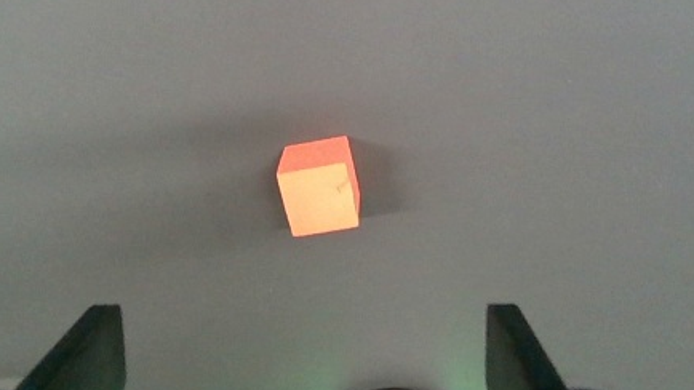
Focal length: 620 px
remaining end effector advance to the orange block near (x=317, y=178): 14.2 in
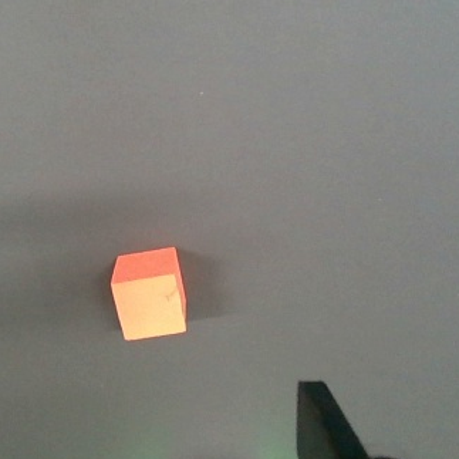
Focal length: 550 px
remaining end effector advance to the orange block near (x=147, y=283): 13.3 in
